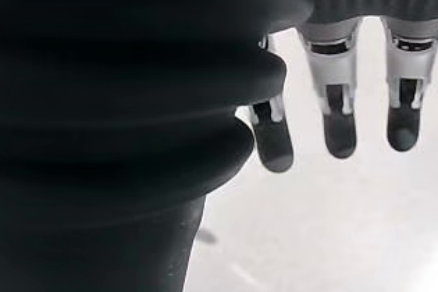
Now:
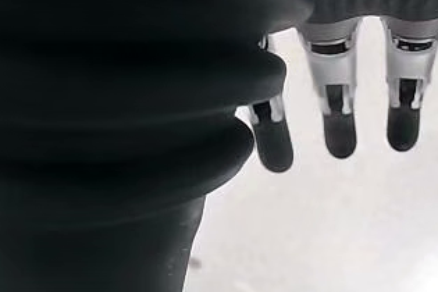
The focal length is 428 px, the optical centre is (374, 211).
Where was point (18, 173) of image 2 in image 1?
on the gripper
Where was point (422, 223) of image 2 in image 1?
[437, 209]
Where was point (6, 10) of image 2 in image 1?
on the gripper
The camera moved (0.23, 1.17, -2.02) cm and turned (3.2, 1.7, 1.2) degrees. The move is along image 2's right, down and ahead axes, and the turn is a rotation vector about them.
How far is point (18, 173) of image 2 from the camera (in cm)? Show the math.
Match in image 1: it moves with the camera, so can't triangulate
Depth by eye ≈ 5.0 cm
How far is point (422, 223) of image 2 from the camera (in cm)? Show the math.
Match in image 1: (437, 209)
Lens distortion: small
Without the rotation = (437, 209) rotated by (-3.2, -1.7, -1.2) degrees = (424, 232)
Parallax in y = 232 - 223 = 9 px, too small to triangulate
Depth by eye ≈ 58.6 cm
